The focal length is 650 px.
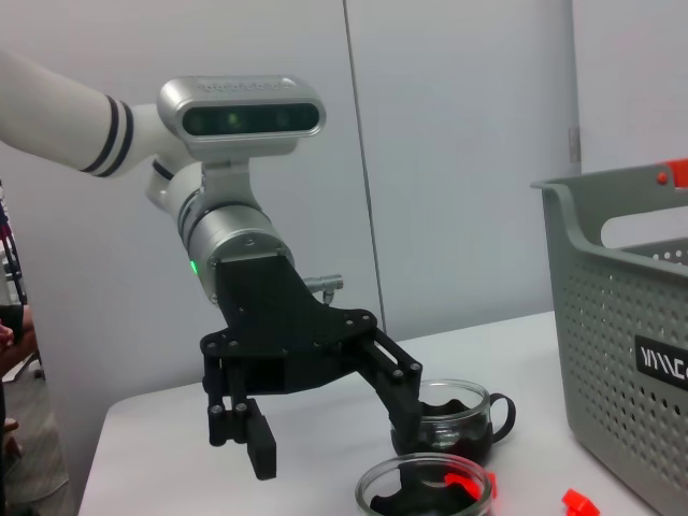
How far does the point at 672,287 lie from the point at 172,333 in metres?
0.557

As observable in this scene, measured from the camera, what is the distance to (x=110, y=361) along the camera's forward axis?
0.734 meters

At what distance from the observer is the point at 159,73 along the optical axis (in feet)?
2.342

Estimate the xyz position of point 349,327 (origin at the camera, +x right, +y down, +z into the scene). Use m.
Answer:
(0.000, 0.037, 0.367)

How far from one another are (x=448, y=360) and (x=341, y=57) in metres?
0.368

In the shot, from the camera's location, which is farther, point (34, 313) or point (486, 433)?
point (34, 313)

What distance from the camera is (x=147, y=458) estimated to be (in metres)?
0.560

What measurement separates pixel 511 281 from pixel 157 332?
1.449 feet

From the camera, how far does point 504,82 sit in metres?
0.796

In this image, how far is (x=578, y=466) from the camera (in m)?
0.456

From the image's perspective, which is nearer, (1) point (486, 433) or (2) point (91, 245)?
(1) point (486, 433)

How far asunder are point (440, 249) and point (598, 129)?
23.1 centimetres

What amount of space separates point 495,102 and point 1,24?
55.1cm

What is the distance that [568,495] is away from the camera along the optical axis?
40.1cm

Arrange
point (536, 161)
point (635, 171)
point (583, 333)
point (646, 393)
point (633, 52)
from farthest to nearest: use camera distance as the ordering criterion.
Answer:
point (536, 161) → point (633, 52) → point (635, 171) → point (583, 333) → point (646, 393)

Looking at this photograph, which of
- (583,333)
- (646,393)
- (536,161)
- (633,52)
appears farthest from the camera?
(536,161)

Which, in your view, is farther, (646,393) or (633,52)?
(633,52)

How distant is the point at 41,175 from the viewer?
69.8 centimetres

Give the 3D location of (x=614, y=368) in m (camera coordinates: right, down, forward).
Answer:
(0.163, 0.066, 0.407)

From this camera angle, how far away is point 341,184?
782 millimetres

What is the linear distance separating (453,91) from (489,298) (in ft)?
0.865

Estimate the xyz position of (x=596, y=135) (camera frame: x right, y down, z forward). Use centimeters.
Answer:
(28.8, -14.7, 77.0)

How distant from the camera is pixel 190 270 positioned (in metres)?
0.744
